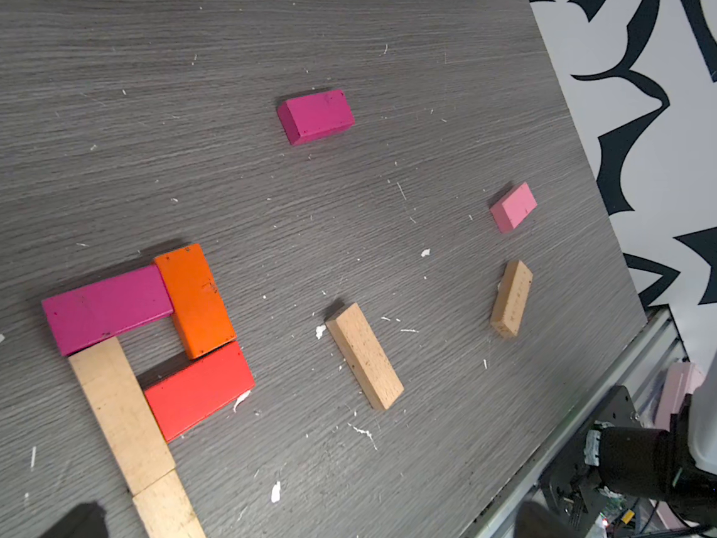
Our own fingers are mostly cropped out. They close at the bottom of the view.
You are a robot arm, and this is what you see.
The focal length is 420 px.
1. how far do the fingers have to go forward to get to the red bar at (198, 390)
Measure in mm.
130 mm
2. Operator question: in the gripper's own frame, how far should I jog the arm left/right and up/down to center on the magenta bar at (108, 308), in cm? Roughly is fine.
10 cm to the left, then 2 cm down
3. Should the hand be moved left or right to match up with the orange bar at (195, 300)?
Left
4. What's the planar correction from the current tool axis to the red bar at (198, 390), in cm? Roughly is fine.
6 cm to the left, then 7 cm down
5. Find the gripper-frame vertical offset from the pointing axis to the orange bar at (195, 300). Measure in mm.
30 mm down
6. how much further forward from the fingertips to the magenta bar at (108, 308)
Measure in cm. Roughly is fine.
14 cm
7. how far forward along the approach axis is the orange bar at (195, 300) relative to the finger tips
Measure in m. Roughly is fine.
0.16 m
